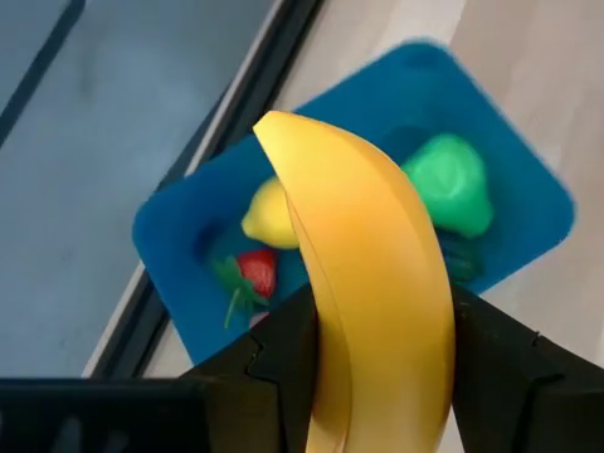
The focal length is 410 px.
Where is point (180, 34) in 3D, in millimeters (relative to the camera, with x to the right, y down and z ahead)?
(-395, -631, 1386)

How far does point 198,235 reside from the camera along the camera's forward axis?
25.2 cm

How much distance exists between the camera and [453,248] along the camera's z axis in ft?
0.747

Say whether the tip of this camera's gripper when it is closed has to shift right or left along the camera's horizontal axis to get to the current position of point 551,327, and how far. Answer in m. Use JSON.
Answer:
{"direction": "right", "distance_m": 0.119}

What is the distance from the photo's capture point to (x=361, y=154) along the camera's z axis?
0.086m

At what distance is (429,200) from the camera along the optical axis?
0.207 m

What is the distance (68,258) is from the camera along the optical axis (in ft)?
4.111

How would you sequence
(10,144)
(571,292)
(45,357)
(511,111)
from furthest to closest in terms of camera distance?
(10,144) → (45,357) → (511,111) → (571,292)

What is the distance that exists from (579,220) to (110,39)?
62.40 inches

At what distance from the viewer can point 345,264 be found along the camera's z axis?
0.260ft

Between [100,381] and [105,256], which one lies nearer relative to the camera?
[100,381]

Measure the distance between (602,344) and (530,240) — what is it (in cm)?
7.7

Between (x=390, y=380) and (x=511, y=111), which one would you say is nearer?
(x=390, y=380)

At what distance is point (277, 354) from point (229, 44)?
142.0cm

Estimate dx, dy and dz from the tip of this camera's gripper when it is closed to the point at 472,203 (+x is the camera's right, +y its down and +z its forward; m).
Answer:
(0.069, -0.033, 0.099)

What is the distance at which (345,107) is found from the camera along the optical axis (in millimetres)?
221

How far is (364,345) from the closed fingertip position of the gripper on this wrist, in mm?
32

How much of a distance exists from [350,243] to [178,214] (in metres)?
0.166

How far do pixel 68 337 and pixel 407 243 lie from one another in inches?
52.28

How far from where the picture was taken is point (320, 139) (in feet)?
0.292

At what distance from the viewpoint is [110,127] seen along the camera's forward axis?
134.3 cm

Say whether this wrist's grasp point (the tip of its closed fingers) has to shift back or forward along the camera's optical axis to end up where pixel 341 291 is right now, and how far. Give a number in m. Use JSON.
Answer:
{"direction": "back", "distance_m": 0.029}

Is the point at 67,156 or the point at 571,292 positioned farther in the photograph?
the point at 67,156

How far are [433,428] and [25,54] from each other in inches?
71.73

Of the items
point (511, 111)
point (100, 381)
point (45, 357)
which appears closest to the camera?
point (100, 381)

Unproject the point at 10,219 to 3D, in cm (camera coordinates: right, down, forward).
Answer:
(-88.5, -2.1, 133.2)

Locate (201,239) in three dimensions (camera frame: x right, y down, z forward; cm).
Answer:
(-6.0, 0.8, 25.7)
